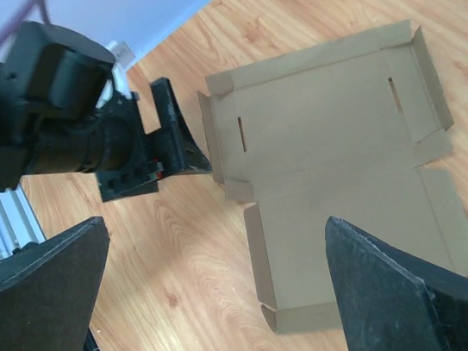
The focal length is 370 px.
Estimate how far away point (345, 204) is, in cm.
43.6
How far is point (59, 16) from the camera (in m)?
0.524
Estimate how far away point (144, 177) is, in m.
0.372
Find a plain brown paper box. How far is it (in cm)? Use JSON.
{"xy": [327, 119], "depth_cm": 47.5}
